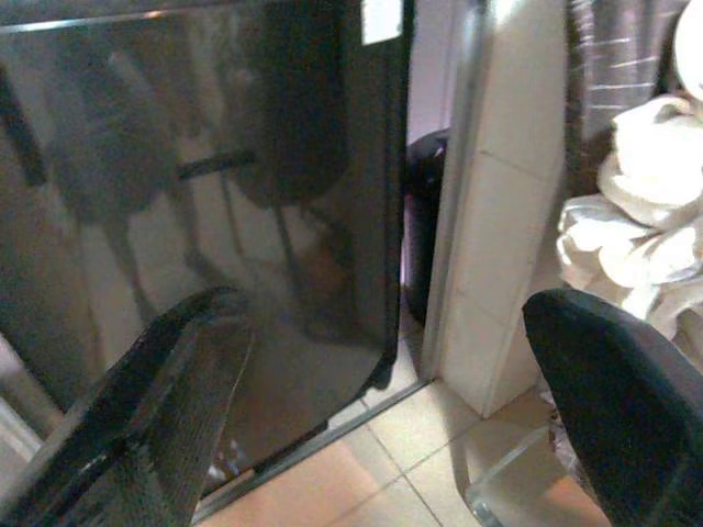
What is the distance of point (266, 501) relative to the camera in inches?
30.91

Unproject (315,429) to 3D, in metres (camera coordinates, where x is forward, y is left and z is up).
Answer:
(0.845, 0.071, -0.316)

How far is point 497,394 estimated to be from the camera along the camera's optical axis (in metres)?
0.857

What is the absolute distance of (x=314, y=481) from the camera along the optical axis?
2.636ft

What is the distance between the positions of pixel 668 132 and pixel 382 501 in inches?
28.20

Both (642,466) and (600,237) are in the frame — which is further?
(600,237)

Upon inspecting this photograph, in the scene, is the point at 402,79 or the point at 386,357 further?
the point at 386,357

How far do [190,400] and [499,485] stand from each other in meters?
0.846

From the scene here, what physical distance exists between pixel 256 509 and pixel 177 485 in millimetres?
827

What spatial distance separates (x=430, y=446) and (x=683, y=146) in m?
0.690

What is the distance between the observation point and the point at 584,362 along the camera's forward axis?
79 mm

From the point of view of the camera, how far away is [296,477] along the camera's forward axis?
81.0 centimetres

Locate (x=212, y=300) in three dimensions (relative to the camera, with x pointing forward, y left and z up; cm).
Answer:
(8.6, 2.7, -0.7)

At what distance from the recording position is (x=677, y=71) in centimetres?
29.5

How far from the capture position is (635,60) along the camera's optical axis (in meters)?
0.310

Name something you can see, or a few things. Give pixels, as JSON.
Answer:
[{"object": "dark bin", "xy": [424, 208]}]

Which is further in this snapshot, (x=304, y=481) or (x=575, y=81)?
(x=304, y=481)

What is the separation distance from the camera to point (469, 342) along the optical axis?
0.882 meters
